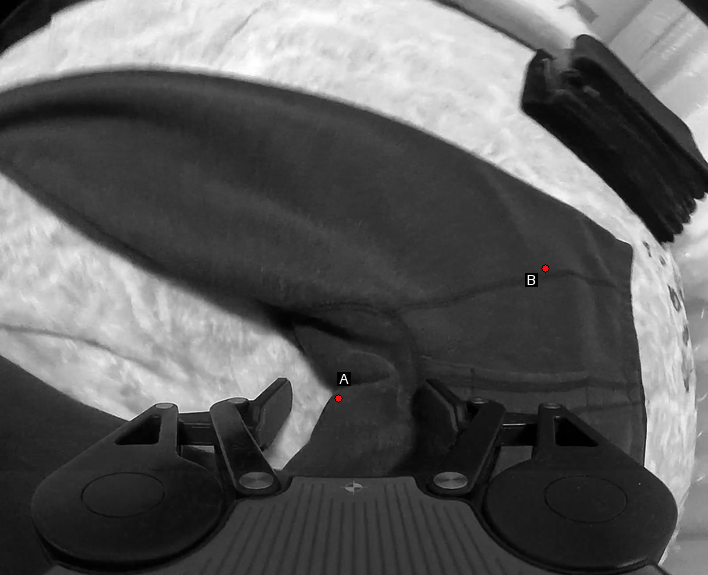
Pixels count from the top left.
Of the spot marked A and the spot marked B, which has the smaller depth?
the spot marked A

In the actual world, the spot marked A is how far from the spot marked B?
Just about 0.154 m.

